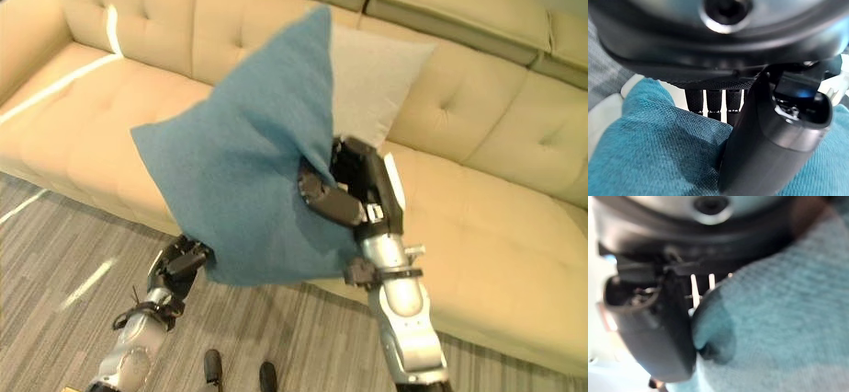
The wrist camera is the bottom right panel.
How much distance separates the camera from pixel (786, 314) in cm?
about 6.1 centimetres
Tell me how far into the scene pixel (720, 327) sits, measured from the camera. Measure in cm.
about 7.1 centimetres
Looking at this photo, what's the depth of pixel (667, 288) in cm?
about 5.9 centimetres
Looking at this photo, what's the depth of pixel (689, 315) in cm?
about 7.7 centimetres
